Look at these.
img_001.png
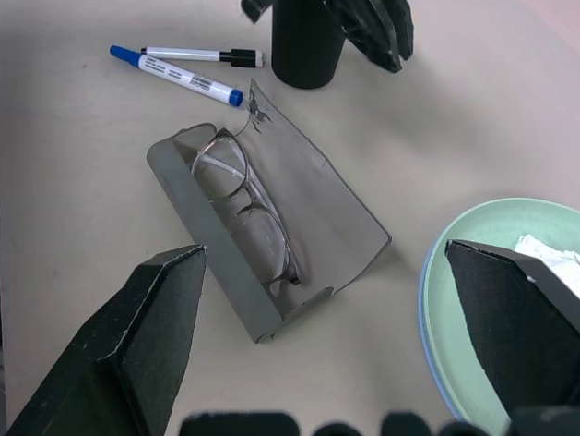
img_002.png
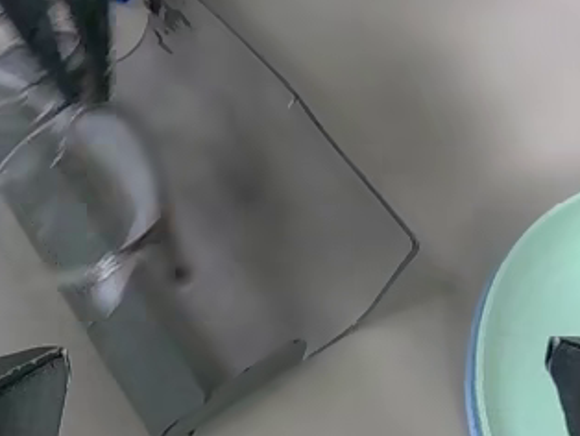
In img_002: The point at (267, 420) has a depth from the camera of 23.2 centimetres.
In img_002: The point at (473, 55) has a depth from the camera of 32.8 centimetres.
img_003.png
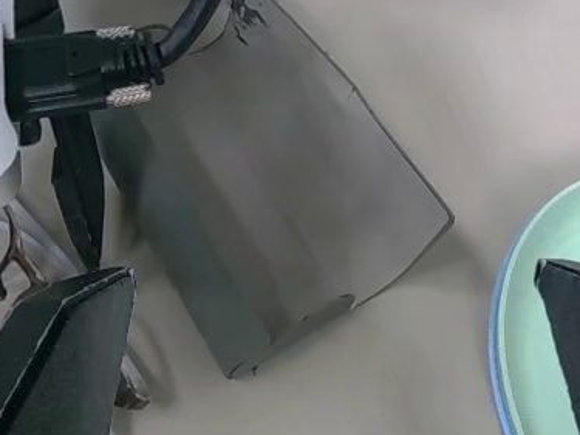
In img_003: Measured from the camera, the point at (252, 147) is 26.8 centimetres away.
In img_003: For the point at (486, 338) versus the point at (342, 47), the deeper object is the point at (342, 47).
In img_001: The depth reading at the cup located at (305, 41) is 27.6 centimetres.
